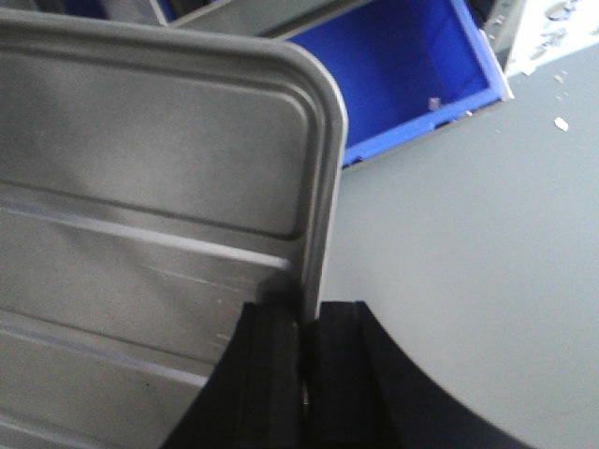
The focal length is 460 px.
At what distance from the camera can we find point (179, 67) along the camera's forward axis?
11.1 cm

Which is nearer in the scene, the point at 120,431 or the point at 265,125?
the point at 265,125

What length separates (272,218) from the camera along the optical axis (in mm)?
123

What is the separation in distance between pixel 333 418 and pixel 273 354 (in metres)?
0.017

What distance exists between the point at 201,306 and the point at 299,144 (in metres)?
0.061

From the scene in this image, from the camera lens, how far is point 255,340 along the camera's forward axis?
95mm

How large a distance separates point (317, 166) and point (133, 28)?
52 millimetres

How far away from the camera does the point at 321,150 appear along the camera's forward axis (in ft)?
0.367

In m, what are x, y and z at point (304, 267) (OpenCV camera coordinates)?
(0.001, 0.015, 0.116)

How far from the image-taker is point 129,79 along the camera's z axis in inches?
4.66

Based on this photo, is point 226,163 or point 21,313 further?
point 21,313

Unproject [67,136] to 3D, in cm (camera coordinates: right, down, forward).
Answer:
(-6.3, -2.0, 12.8)

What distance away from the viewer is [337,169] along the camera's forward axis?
4.23 inches

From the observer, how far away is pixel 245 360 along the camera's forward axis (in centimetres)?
8.9

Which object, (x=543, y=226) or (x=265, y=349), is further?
(x=543, y=226)

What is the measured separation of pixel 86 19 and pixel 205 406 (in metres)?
0.089

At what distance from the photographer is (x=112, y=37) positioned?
108 millimetres
